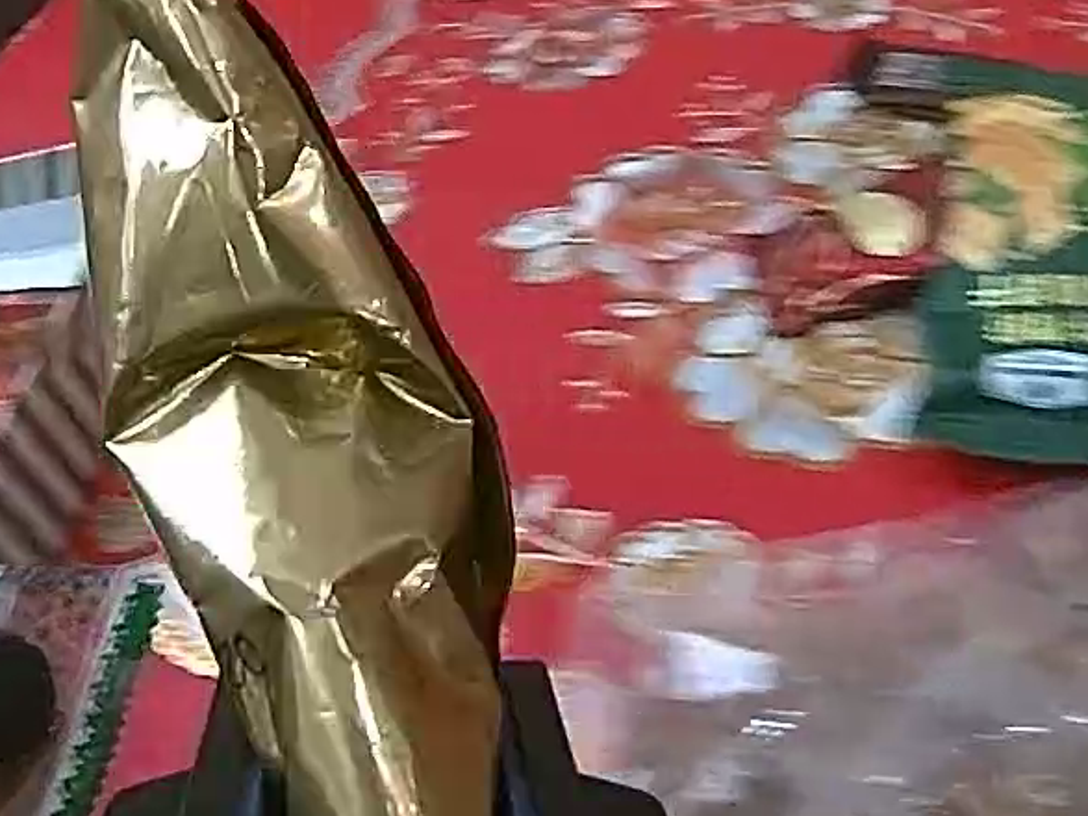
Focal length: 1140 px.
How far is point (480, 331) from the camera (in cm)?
27.0
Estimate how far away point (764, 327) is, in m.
0.240
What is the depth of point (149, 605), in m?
0.179
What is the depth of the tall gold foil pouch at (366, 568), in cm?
11.3
